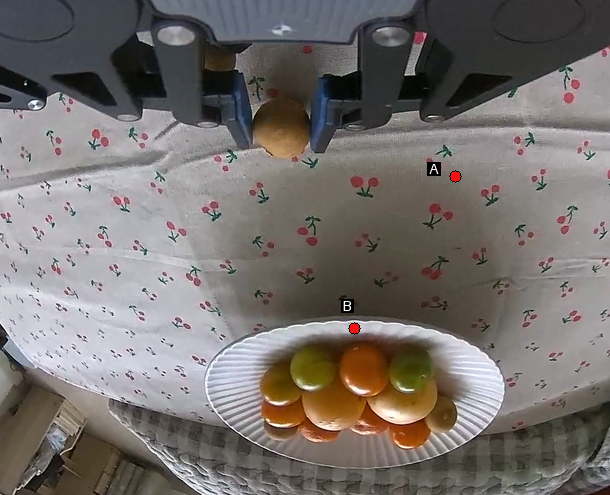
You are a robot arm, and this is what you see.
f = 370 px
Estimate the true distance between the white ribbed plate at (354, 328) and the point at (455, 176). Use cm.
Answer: about 9.5 centimeters
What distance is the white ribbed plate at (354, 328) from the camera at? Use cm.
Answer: about 19.3 centimeters
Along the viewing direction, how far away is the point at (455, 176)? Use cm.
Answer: about 16.8 centimeters
